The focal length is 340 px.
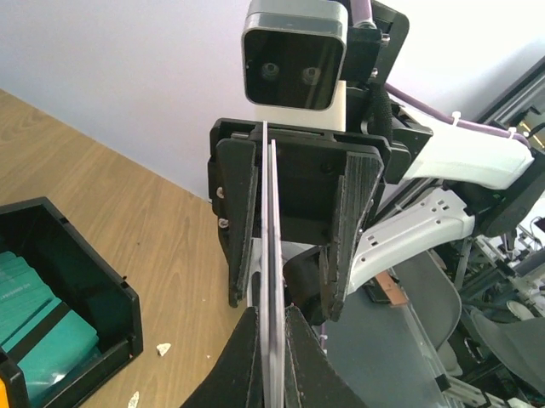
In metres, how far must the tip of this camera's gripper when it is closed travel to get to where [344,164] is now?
0.103

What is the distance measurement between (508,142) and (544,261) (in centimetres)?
333.6

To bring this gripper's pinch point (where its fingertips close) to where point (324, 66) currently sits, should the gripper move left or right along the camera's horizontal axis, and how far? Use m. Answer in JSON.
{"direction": "right", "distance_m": 0.022}

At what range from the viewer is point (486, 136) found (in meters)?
0.350

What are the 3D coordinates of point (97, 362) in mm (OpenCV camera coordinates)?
(-151, 135, 288)

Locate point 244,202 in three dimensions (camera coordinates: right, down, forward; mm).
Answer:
(-12, -2, 149)

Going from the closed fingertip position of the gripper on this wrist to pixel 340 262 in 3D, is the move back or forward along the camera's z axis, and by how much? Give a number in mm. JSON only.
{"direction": "forward", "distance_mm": 42}

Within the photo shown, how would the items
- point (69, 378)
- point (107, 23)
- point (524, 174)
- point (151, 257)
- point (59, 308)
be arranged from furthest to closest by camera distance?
point (107, 23) > point (151, 257) > point (524, 174) > point (59, 308) > point (69, 378)

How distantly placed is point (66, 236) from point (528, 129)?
827 millimetres

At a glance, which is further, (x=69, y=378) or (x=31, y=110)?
(x=31, y=110)

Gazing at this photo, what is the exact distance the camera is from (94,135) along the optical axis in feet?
2.024

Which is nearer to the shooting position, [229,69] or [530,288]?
[229,69]

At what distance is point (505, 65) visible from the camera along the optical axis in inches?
24.46

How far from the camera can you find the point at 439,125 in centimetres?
32.3

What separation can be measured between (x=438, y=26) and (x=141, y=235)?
1.970 feet

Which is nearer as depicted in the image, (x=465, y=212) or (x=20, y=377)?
(x=20, y=377)

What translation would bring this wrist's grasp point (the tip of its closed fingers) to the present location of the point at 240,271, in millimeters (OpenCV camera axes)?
(-13, -9, 37)

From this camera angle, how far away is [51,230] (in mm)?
327

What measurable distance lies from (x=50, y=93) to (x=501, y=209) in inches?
27.89

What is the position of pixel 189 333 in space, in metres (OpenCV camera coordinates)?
(-0.104, 0.161, 0.423)

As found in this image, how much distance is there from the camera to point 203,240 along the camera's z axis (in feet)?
1.890

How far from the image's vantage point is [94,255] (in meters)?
0.322

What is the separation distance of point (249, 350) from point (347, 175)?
0.110 meters

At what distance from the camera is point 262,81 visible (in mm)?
155

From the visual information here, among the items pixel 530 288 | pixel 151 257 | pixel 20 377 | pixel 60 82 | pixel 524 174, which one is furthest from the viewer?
pixel 530 288

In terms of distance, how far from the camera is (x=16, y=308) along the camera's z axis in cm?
30.0

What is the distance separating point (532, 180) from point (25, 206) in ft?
1.738
